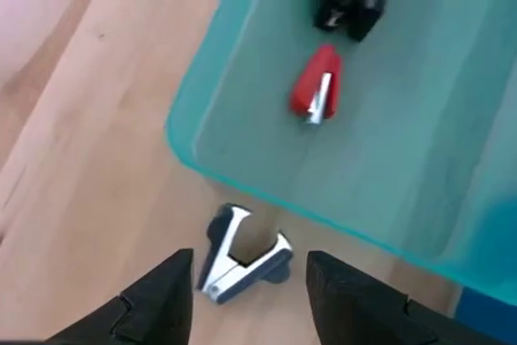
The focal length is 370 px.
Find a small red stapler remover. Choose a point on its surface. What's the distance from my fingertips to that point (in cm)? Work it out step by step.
Where the fingertips would meet: pixel (253, 274), depth: about 11.0 cm
Small red stapler remover: pixel (314, 96), depth: about 21.3 cm
Ahead = object depth - fingertip depth = 21.3 - 11.0 = 10.3 cm
Right of the fingertips: about 4.5 cm
Down from the fingertips: about -8.4 cm
Distance = sqrt(ahead^2 + right^2 + down^2) = sqrt(10.3^2 + 4.5^2 + (-8.4)^2) = 14.0 cm
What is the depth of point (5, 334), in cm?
21.4
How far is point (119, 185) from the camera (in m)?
0.221
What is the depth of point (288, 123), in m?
0.228
